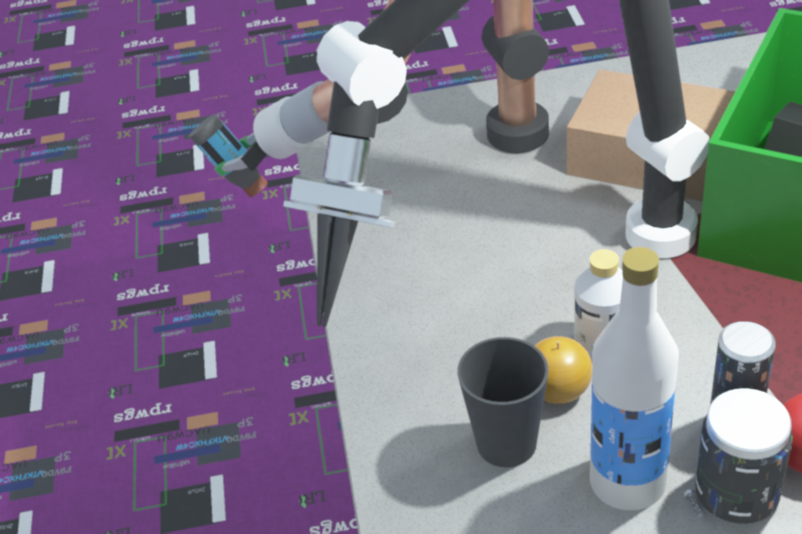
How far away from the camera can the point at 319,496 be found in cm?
212.4

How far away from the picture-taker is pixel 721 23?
3141 mm

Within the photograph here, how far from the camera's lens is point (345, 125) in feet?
3.817

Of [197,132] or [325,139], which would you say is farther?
[325,139]

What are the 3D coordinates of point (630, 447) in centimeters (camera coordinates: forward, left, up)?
(109.0, -21.3, -16.8)

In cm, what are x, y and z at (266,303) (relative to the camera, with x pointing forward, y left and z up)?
(251.1, 28.6, -7.8)

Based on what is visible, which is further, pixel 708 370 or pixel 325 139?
pixel 325 139

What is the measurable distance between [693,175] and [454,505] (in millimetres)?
549

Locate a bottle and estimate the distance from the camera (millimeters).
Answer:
[226, 151], 1457 millimeters

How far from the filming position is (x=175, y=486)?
217.3cm

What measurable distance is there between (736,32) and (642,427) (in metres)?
2.275

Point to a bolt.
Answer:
(691,496)

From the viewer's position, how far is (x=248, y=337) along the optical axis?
8.006 ft

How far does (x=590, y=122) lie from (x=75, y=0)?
2.497 m

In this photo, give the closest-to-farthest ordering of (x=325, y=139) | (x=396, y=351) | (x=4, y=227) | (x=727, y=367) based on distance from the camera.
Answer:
(x=727, y=367), (x=396, y=351), (x=325, y=139), (x=4, y=227)

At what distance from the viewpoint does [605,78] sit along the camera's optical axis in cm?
156.5

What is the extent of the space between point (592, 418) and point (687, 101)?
56.8 centimetres

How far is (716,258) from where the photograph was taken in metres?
1.399

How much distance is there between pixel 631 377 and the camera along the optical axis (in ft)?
3.375
